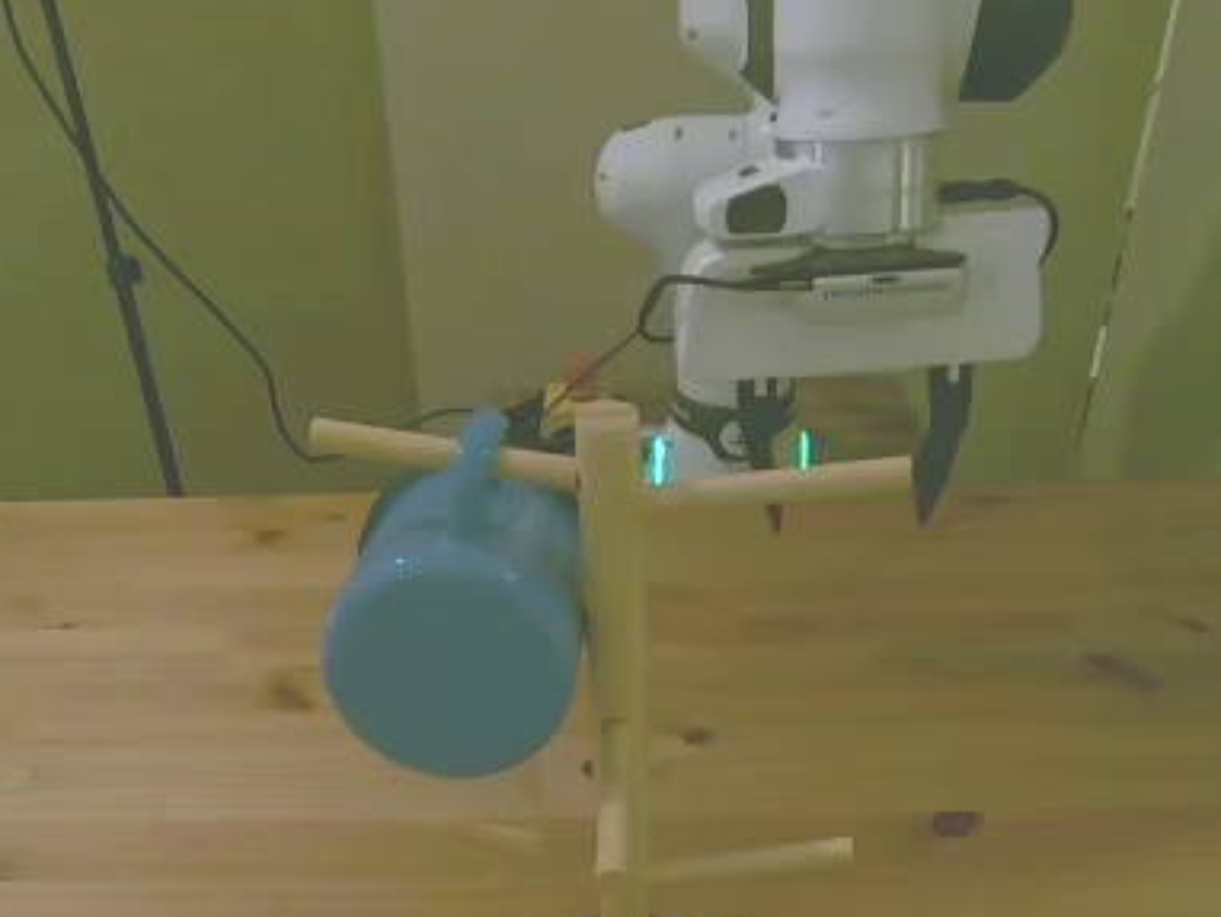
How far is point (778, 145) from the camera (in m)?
0.650
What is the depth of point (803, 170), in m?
0.635
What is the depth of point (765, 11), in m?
0.654
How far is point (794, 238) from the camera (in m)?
0.645
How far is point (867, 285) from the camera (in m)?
0.674
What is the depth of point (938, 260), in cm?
66.5
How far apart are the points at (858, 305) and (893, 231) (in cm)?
5.0
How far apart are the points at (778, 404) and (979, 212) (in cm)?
14.4
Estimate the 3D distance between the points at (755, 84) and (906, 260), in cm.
12.7
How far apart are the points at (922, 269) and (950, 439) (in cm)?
10.1
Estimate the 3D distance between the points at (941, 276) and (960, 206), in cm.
3.8
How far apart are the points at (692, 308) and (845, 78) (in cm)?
13.5
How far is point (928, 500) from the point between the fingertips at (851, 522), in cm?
4.6
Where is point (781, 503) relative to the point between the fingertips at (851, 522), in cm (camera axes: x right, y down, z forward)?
-4.5, -1.0, -1.6
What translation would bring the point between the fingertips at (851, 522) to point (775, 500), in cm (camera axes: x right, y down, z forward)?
-4.9, -1.2, -1.7
